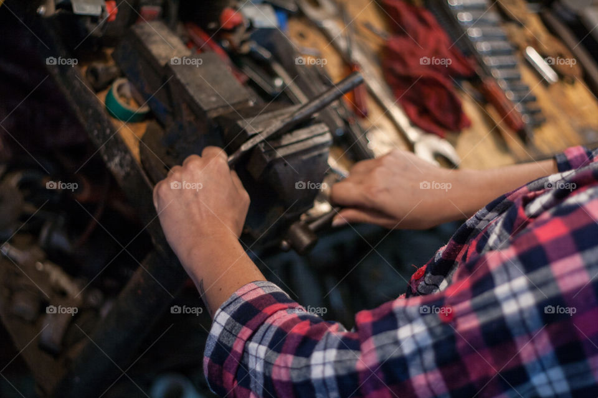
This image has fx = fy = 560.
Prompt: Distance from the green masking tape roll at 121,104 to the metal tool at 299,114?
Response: 226 millimetres.

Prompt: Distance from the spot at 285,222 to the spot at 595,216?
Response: 352 millimetres.

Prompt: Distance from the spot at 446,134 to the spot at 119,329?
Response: 625 millimetres.

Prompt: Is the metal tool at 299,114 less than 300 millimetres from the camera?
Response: No.

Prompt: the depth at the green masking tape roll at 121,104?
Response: 675 millimetres.

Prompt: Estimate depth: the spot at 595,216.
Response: 378 millimetres.

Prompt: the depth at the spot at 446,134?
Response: 985 millimetres.

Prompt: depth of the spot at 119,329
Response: 698 millimetres.

